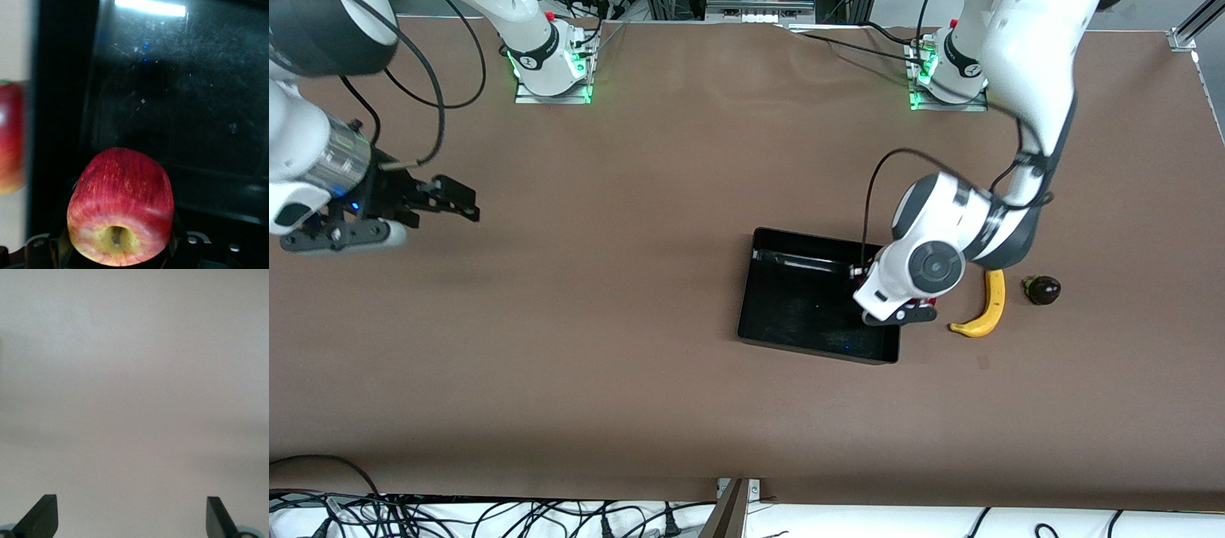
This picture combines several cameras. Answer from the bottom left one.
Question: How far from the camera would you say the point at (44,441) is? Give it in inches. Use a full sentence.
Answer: The point at (44,441) appears at a camera distance of 23.5in.

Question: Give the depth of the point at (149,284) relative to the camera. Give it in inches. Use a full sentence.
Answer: The camera is separated from the point at (149,284) by 20.1in.

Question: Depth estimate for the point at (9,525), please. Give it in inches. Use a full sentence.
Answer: Measured from the camera, the point at (9,525) is 25.3in away.

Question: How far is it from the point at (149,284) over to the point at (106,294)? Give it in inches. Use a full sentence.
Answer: The distance of the point at (149,284) from the point at (106,294) is about 3.5in.

